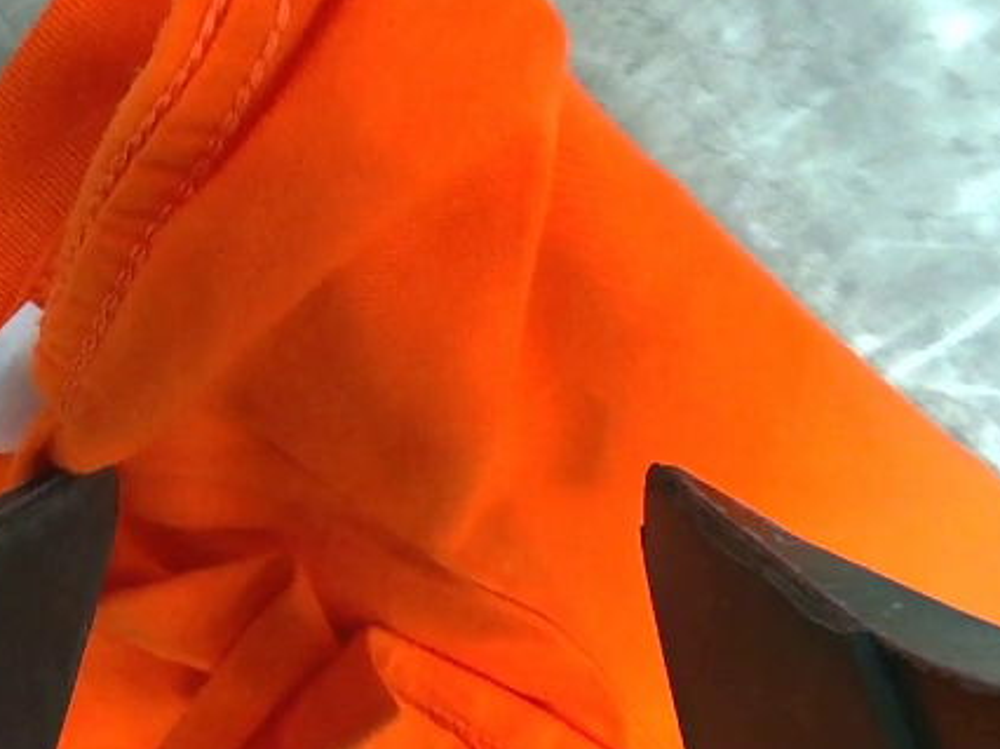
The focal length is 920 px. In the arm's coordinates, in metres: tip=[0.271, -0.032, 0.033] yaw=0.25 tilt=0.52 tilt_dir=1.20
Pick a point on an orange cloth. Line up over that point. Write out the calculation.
Orange cloth: at (386, 320)
Where the gripper would land: (367, 465)
Gap right in the picture ≈ 0.002 m
Gap up in the picture ≈ 0.028 m
Picture right, in the arm's axes = (cos(yaw), sin(yaw)) = (cos(0.25), sin(0.25)) = (0.969, 0.247)
Picture up, in the arm's axes = (-sin(yaw), cos(yaw)) = (-0.247, 0.969)
Move = gap right × picture right + gap up × picture up = 0.002 × (0.969, 0.247) + 0.028 × (-0.247, 0.969) = (-0.005, 0.028) m
New position = tip + move = (0.271, -0.032) + (-0.005, 0.028) = (0.266, -0.004) m
Distance to move = √((-0.005)² + 0.028²) = 0.028 m
Already lined up (within 0.02 m)? 0.028 ≥ 0.02, so no
